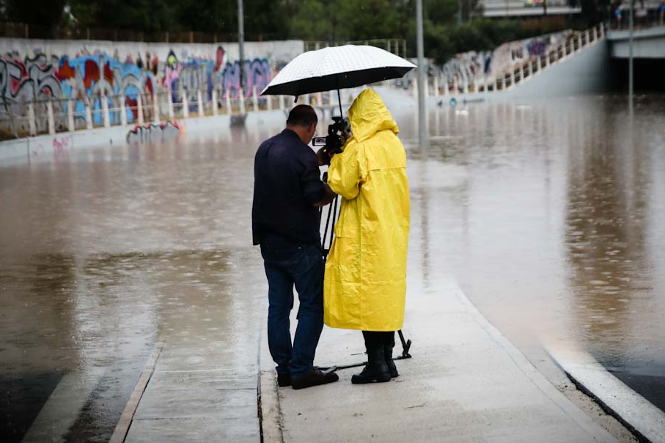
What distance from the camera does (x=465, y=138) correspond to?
1189 inches

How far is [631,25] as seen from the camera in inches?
2327

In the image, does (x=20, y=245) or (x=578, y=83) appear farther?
(x=578, y=83)

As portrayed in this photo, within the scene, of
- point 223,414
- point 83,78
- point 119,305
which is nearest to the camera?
point 223,414

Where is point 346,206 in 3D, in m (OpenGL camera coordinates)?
(0.08, 0.09, -5.93)

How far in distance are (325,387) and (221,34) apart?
49298 mm

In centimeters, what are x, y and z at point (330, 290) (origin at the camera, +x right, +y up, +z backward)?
(-1, -39, -593)

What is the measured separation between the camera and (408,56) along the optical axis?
7700 centimetres

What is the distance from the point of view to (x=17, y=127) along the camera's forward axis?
29252 millimetres

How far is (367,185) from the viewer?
5.79 meters

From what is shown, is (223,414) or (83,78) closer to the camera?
(223,414)

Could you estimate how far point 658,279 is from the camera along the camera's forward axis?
9.55m

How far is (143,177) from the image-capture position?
20846mm

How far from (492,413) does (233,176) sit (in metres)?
15.4

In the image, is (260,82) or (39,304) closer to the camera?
(39,304)

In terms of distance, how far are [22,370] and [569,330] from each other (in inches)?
156

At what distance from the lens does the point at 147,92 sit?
44027mm

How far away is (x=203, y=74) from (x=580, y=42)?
31.9 metres

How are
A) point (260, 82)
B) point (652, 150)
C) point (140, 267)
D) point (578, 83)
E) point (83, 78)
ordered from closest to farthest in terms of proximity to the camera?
point (140, 267) < point (652, 150) < point (83, 78) < point (260, 82) < point (578, 83)

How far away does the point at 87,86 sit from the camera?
38.2 metres

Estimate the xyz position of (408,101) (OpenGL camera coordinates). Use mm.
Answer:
(4501, 7075, -61211)

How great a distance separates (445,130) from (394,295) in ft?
96.7

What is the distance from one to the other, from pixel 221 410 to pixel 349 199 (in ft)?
4.64
